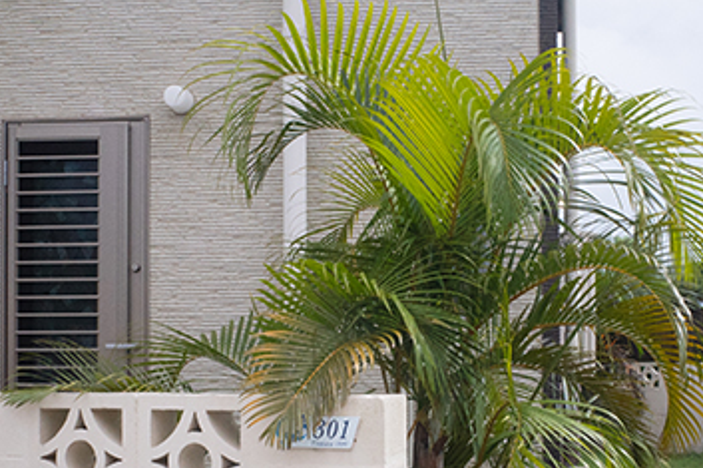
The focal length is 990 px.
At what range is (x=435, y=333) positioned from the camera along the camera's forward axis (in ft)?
9.68

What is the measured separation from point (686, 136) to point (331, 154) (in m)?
3.00

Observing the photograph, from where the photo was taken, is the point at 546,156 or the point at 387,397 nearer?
the point at 387,397

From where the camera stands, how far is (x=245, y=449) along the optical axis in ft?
8.87

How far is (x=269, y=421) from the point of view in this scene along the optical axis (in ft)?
8.74

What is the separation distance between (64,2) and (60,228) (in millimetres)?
1376

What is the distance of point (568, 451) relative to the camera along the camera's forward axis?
3.06 m

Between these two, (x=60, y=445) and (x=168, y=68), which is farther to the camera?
(x=168, y=68)

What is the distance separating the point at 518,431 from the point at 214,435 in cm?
86

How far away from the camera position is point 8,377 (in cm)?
611

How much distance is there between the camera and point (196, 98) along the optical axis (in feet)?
20.0

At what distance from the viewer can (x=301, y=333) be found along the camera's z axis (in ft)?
9.09

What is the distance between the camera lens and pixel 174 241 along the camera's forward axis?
19.8ft

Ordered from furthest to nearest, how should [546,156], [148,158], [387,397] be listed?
[148,158]
[546,156]
[387,397]

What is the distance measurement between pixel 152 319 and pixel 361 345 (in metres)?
3.40

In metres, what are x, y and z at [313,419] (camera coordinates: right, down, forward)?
(-0.10, 0.49, 2.58)

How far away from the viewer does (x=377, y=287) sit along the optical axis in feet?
9.21

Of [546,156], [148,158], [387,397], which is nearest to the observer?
[387,397]

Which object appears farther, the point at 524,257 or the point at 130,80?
the point at 130,80

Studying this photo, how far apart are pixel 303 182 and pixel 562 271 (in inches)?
114

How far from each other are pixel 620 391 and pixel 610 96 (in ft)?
3.22

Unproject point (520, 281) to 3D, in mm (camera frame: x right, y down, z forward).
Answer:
(537, 154, 3117)

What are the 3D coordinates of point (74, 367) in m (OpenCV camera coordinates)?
(-0.85, 0.42, 3.11)
